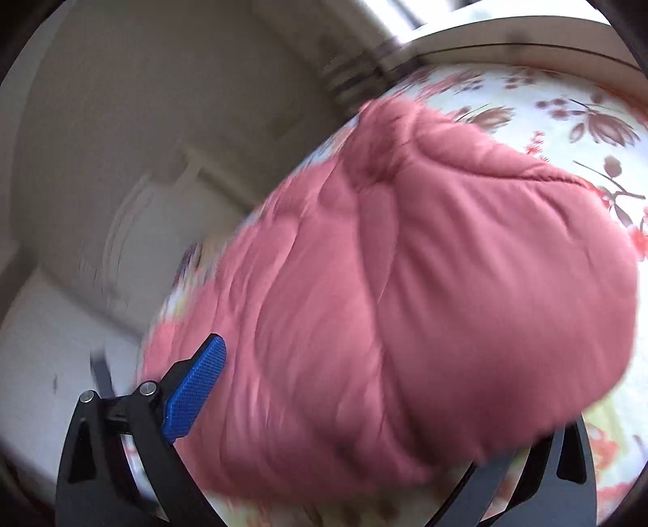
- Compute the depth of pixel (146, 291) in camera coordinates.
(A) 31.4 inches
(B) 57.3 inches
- (B) 57.3 inches
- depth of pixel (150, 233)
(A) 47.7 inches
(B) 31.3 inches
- (A) 47.7 inches
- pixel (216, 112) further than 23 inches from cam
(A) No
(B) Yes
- (B) Yes
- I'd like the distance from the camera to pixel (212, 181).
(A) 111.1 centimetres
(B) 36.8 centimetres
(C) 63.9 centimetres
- (A) 111.1 centimetres
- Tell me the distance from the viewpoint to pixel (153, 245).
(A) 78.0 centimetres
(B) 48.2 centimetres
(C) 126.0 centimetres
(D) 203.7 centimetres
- (C) 126.0 centimetres
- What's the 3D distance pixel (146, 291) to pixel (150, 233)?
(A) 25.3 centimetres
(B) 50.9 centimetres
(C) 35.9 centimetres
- (B) 50.9 centimetres
